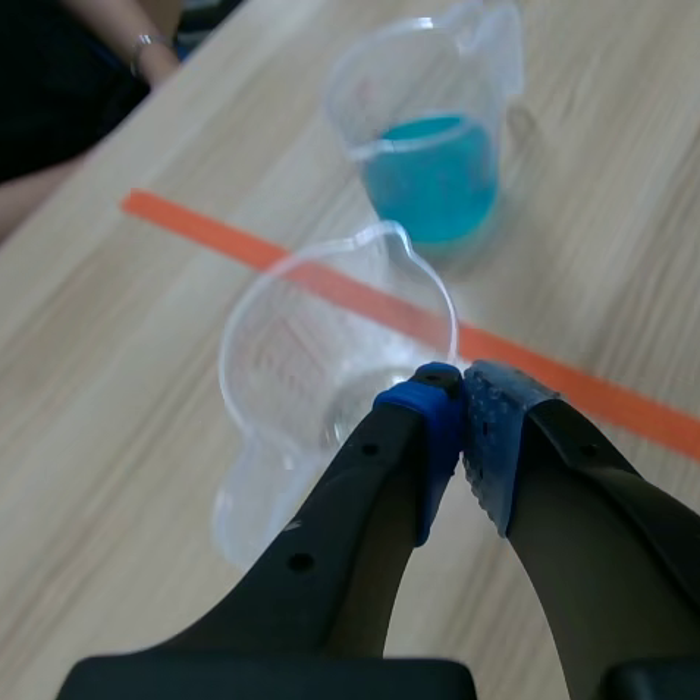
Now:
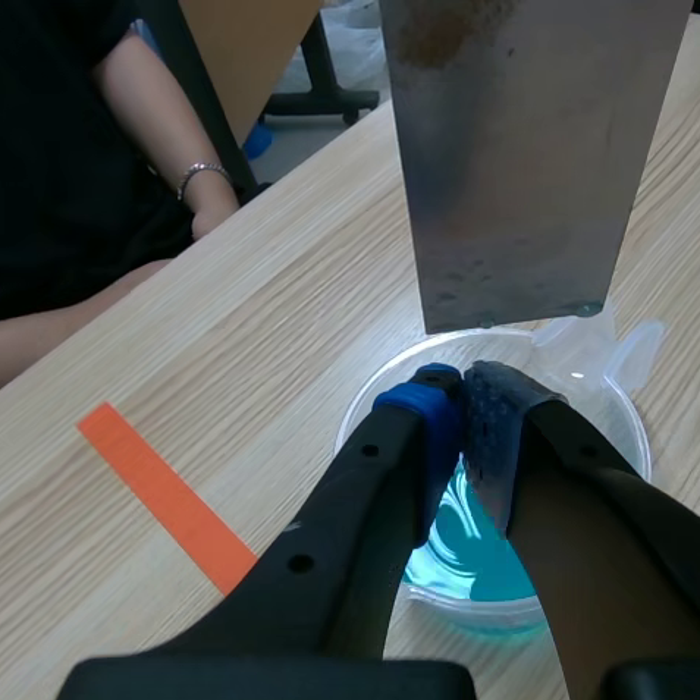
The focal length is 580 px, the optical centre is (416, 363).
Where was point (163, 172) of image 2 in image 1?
[115, 51]
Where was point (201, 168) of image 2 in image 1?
[147, 41]
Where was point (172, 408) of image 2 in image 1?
[191, 175]
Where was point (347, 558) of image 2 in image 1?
on the gripper
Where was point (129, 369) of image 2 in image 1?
[149, 159]
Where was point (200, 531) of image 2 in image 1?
[234, 237]
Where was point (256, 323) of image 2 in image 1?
[239, 111]
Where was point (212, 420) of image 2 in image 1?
[223, 175]
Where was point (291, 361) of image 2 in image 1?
[273, 129]
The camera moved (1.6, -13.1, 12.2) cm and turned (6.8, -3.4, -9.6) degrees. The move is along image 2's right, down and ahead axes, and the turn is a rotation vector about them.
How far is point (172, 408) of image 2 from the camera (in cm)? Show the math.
Match in image 1: (191, 175)
Lens distortion: small
With the camera's turn undone = (191, 175) rotated by (-6.8, 3.4, 9.6) degrees = (263, 221)
Parallax in y = 221 − 408 = -187 px
Pixels from centre = 221 − 363 = -142 px
Depth = (focal length × move down − pixels from centre × move ahead) ÷ parallax = (580 × (-13.1) − (-142) × 12.2) ÷ (-187) = (-7598 − (-1732.4)) ÷ (-187) = -5865.6 ÷ (-187) = 31.4 cm
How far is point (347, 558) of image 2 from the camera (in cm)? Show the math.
Match in image 1: it moves with the camera, so can't triangulate
Estimated depth ≈ 6.7 cm
